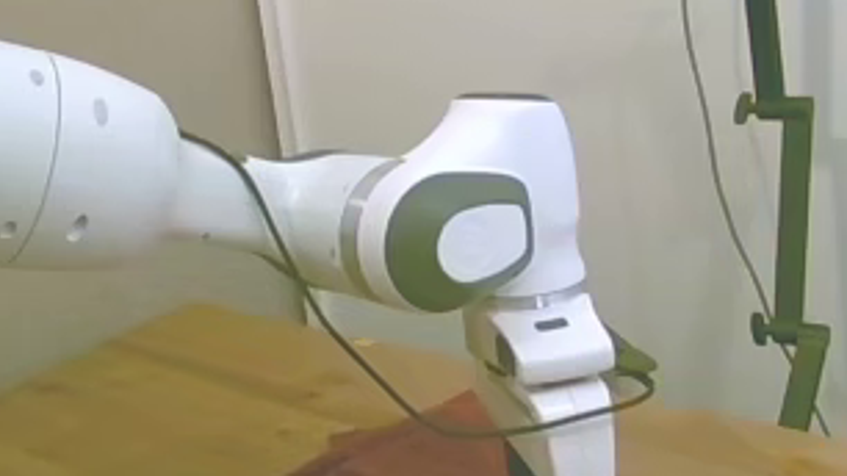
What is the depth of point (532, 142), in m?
0.69
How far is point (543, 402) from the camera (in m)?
0.67
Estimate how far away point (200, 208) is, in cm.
66.9
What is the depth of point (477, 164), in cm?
67.0
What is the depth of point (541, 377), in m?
0.67
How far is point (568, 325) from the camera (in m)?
0.69
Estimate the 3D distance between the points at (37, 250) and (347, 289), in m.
0.24
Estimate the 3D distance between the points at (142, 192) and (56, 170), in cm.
4.2
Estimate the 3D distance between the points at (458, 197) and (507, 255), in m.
0.05
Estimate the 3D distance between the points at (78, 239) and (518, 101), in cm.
30.7
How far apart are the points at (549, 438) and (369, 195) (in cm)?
18.5
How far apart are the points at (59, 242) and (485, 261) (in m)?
0.26
